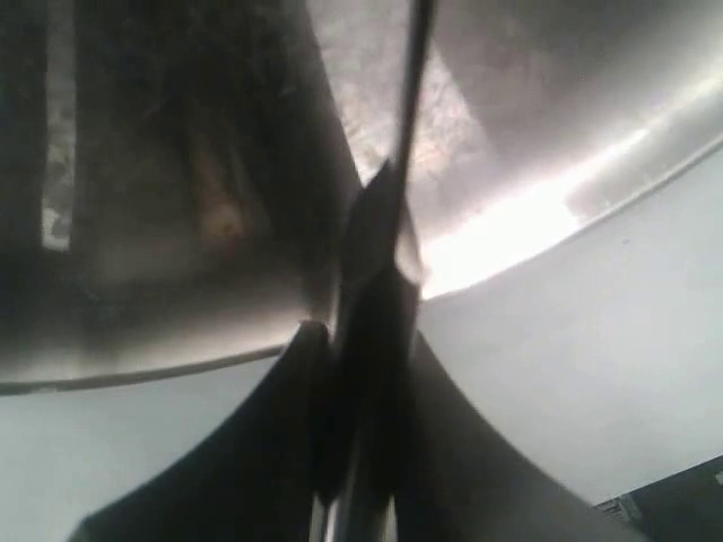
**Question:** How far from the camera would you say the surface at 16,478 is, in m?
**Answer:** 0.138 metres.

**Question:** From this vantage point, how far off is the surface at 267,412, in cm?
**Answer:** 7.9 centimetres.

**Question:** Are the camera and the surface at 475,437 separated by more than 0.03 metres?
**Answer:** Yes.

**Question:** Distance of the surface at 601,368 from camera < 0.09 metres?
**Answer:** No.

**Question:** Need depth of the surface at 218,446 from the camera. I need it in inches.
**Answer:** 2.8 inches.

